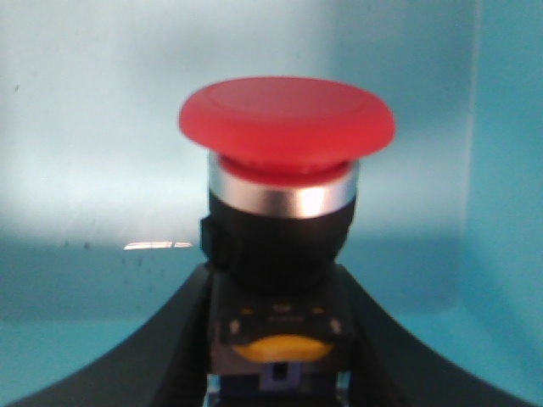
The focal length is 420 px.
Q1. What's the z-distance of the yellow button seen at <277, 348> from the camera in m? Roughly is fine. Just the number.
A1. 0.08

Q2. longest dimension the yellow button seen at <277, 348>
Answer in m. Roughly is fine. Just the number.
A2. 0.02

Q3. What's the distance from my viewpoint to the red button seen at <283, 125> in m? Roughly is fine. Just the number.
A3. 0.08

